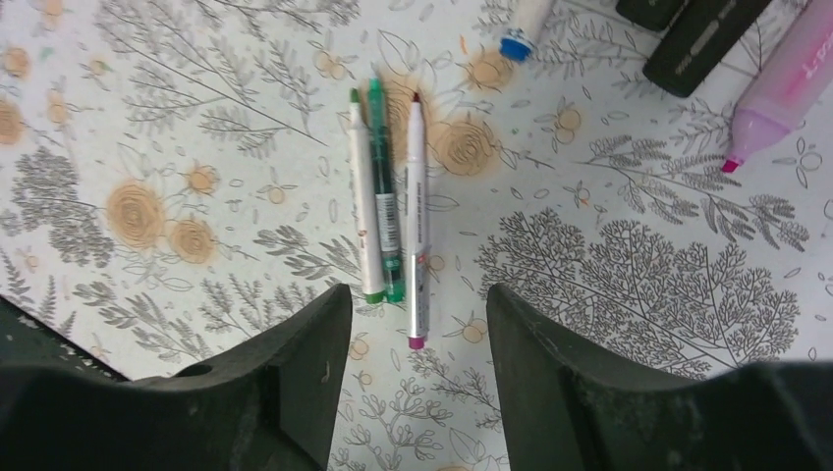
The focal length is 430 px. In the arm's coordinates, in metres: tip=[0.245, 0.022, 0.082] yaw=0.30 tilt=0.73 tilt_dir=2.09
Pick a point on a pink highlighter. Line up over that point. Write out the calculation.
Pink highlighter: at (779, 98)
Spot straight below the gripper: (448, 249)
Gap right in the image: about 0.139 m
Gap up in the image: about 0.071 m
Image right, in the arm's axes = (cos(yaw), sin(yaw)) = (cos(0.30), sin(0.30)) = (0.955, 0.296)
Image up, in the arm's axes = (-sin(yaw), cos(yaw)) = (-0.296, 0.955)
Move = gap right * image right + gap up * image up = 0.139 * (0.955, 0.296) + 0.071 * (-0.296, 0.955) = (0.112, 0.109) m
New position = tip + move = (0.245, 0.022) + (0.112, 0.109) = (0.357, 0.131) m
Distance to move = sqrt(0.112^2 + 0.109^2) = 0.156 m
Lined up before the move (within 0.02 m)? 0.156 >= 0.02, so no
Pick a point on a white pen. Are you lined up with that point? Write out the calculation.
White pen: at (360, 134)
Spot straight below the gripper: (448, 249)
Gap right in the image: about -0.043 m
Gap up in the image: about 0.059 m
Image right, in the arm's axes = (cos(yaw), sin(yaw)) = (cos(0.30), sin(0.30)) = (0.955, 0.296)
Image up, in the arm's axes = (-sin(yaw), cos(yaw)) = (-0.296, 0.955)
Move = gap right * image right + gap up * image up = -0.043 * (0.955, 0.296) + 0.059 * (-0.296, 0.955) = (-0.059, 0.044) m
New position = tip + move = (0.245, 0.022) + (-0.059, 0.044) = (0.186, 0.066) m
Distance to move = sqrt((-0.059)^2 + 0.044^2) = 0.074 m
Lined up (within 0.02 m)? 0.074 >= 0.02, so no
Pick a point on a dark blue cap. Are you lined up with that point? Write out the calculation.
Dark blue cap: at (516, 51)
Spot straight below the gripper: (448, 249)
Gap right in the image: about 0.031 m
Gap up in the image: about 0.095 m
Image right, in the arm's axes = (cos(yaw), sin(yaw)) = (cos(0.30), sin(0.30)) = (0.955, 0.296)
Image up, in the arm's axes = (-sin(yaw), cos(yaw)) = (-0.296, 0.955)
Move = gap right * image right + gap up * image up = 0.031 * (0.955, 0.296) + 0.095 * (-0.296, 0.955) = (0.001, 0.100) m
New position = tip + move = (0.245, 0.022) + (0.001, 0.100) = (0.246, 0.122) m
Distance to move = sqrt(0.001^2 + 0.100^2) = 0.100 m
Lined up (within 0.02 m)? 0.100 >= 0.02, so no
